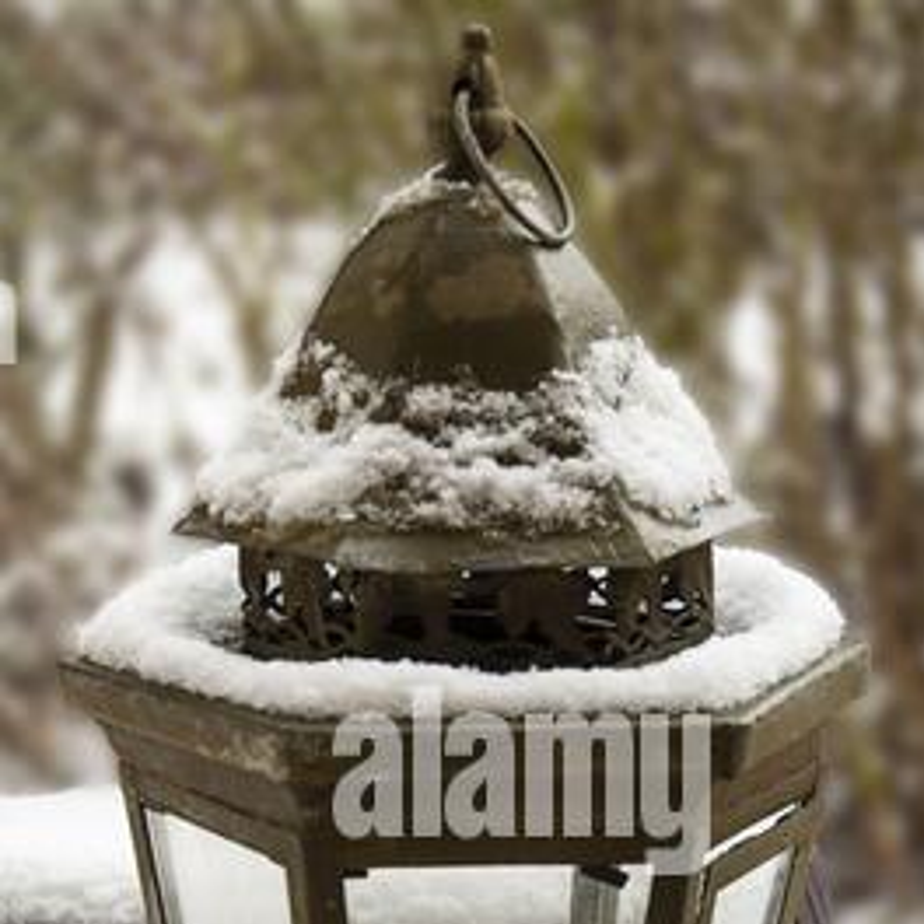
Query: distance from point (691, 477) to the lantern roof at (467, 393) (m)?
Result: 0.09
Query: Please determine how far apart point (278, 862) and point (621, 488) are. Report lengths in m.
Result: 0.18
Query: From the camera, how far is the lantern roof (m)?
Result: 1.28
